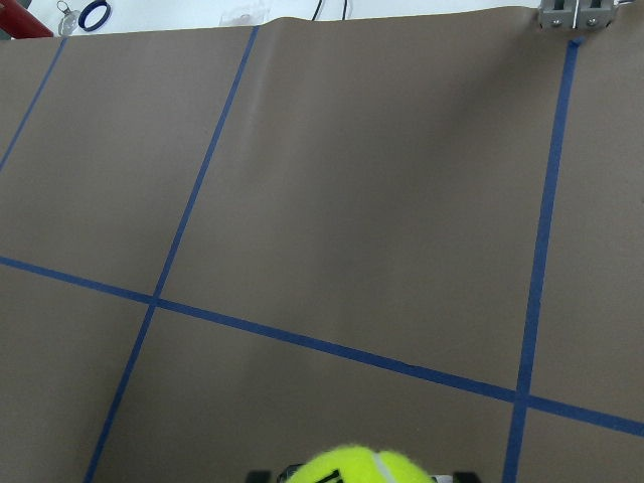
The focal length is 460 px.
Prompt: From where the camera stands, is the tennis ball at (366, 466) or point (233, 30) closer? Reply in plain English.
Response: For the tennis ball at (366, 466) versus point (233, 30), closer to the camera is the tennis ball at (366, 466).

Prompt: How far away does point (190, 117) sit from the point where this was shot? In inches, please. Reply in plain English.
Response: From the lens, point (190, 117) is about 24.8 inches away.

Prompt: distance camera point (313, 292)
In inches, please. Reply in plain English.
Response: The range from the camera to point (313, 292) is 18.8 inches.

Prompt: Checking: how far is point (442, 326) from my camera right now? In inches, please. Reply in plain English.
Response: The range from the camera to point (442, 326) is 16.6 inches.

Prompt: What's the camera's distance to point (180, 337)? In inches, please. Reply in plain English.
Response: The distance between the lens and point (180, 337) is 20.3 inches.

Prompt: which one is more distant point (456, 184) or point (289, 131)
Reply in plain English.
Response: Between point (456, 184) and point (289, 131), the object deeper in the scene is point (289, 131).

Prompt: The tennis ball at (366, 466) is how far from point (313, 292)? In inches, please. Reply in plain English.
Response: A string stretched from point (313, 292) to the tennis ball at (366, 466) would measure 13.1 inches.

Prompt: What's the 3D distance point (190, 117) to point (180, 337)? In inches, please. Reply in plain English.
Response: The 3D distance between point (190, 117) and point (180, 337) comes to 11.7 inches.

